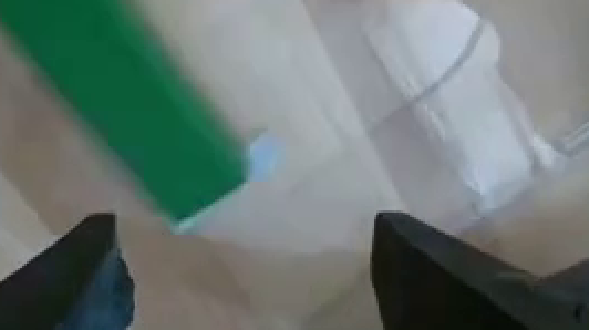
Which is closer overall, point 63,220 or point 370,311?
point 63,220

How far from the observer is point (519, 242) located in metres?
0.231

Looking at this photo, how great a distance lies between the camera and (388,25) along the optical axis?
7.21 inches

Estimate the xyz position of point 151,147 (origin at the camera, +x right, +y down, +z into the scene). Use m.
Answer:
(-0.035, -0.004, 0.174)

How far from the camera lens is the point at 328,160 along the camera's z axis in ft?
0.662

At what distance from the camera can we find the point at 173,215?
18.6cm

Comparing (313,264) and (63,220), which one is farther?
(313,264)

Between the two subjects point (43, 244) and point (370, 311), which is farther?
point (370, 311)

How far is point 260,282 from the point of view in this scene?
0.221 metres

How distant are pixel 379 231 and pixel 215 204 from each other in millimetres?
101

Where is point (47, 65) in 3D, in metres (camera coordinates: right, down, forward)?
(-0.057, -0.023, 0.157)

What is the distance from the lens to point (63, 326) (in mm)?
69

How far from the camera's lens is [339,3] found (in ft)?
0.583

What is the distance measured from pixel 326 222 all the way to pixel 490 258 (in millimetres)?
121

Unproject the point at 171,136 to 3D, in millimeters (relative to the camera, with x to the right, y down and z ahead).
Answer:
(-30, -7, 173)

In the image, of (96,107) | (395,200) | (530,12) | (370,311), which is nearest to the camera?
(96,107)

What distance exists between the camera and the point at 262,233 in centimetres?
21.1

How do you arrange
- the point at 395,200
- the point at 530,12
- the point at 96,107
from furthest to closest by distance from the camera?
the point at 395,200, the point at 530,12, the point at 96,107

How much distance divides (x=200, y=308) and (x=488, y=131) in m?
0.099

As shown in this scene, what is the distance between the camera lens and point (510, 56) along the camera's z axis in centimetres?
19.5

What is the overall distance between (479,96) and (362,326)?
8.5 centimetres

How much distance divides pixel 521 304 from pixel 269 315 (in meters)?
0.156

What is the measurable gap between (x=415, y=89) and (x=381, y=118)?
0.012m
